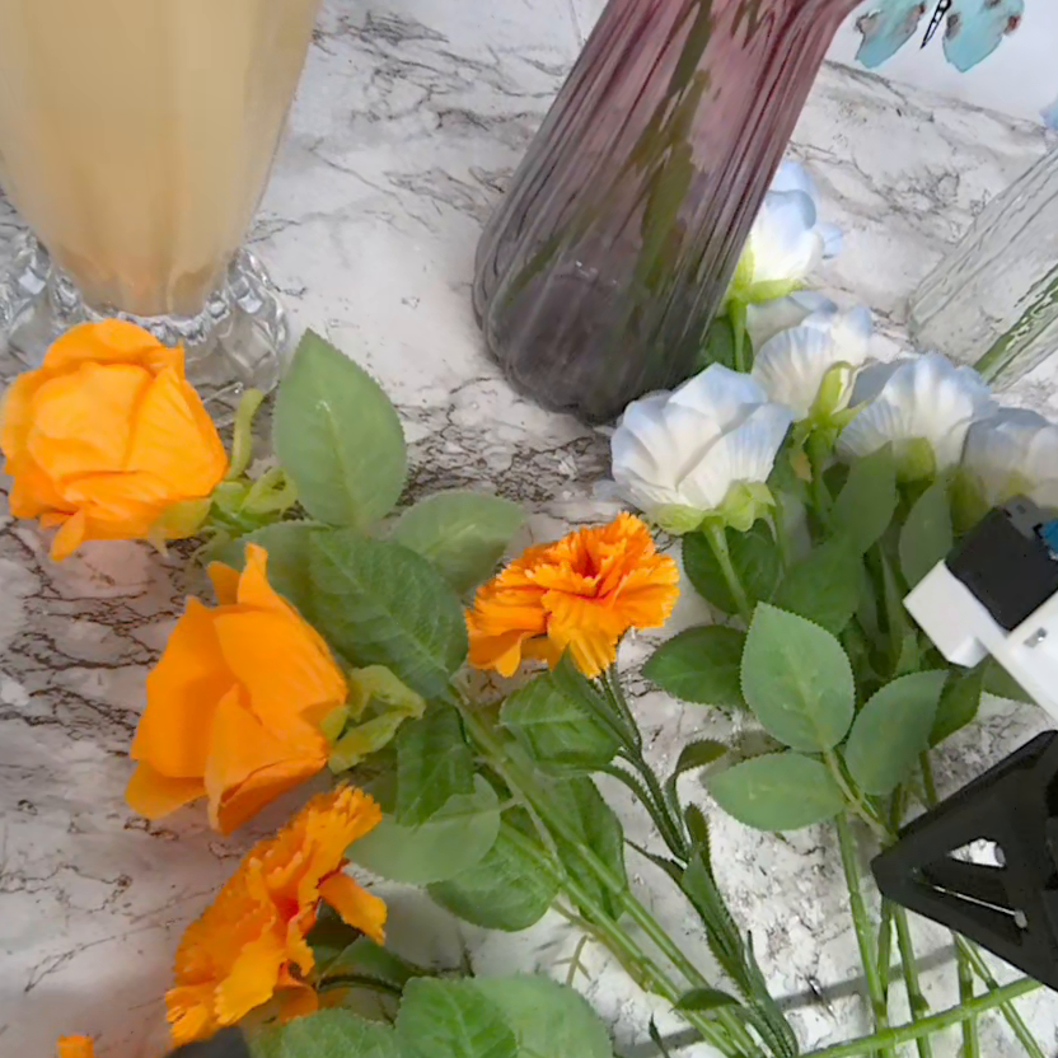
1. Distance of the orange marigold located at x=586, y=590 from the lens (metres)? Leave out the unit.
0.249
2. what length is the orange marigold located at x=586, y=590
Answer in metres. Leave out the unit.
0.059
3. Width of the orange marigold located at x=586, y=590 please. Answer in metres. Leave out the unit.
0.040
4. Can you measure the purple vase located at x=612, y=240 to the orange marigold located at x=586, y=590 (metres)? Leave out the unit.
0.130
